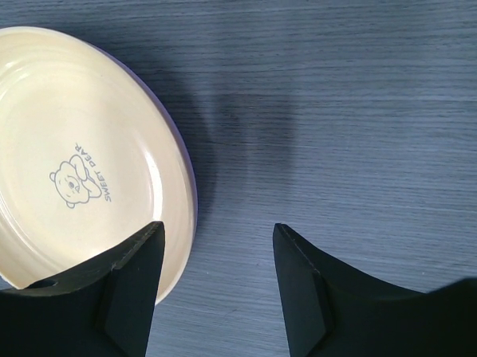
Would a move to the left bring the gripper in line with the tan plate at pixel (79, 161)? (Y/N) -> Y
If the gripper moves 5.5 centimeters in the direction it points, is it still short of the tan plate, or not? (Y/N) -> Y
